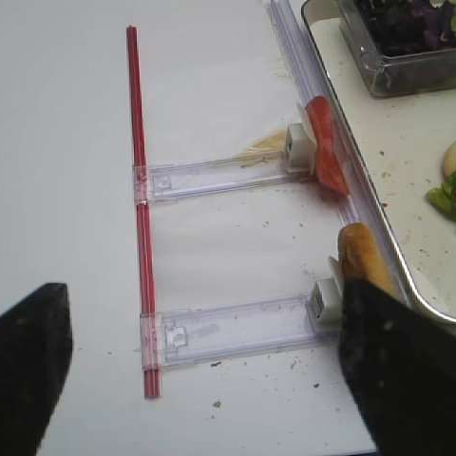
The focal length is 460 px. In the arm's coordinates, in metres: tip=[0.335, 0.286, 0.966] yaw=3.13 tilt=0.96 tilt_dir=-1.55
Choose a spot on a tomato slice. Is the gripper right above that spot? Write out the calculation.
Tomato slice: pixel (329, 173)
Spot straight below the gripper: (214, 433)
Offset right in the picture: about 0.092 m
Offset up in the picture: about 0.174 m
Picture right, in the arm's axes = (cos(yaw), sin(yaw)) = (cos(3.13), sin(3.13)) = (-1.000, 0.012)
Picture up, in the arm's axes = (-sin(yaw), cos(yaw)) = (-0.012, -1.000)
Move = offset right * picture right + offset up * picture up = 0.092 * (-1.000, 0.012) + 0.174 * (-0.012, -1.000) = (-0.094, -0.173) m
Goal = tip + move = (0.335, 0.286) + (-0.094, -0.173) = (0.241, 0.113) m
Length of the move = sqrt((-0.094)^2 + (-0.173)^2) = 0.197 m
Lined up (within 0.02 m)? 0.197 >= 0.02, so no
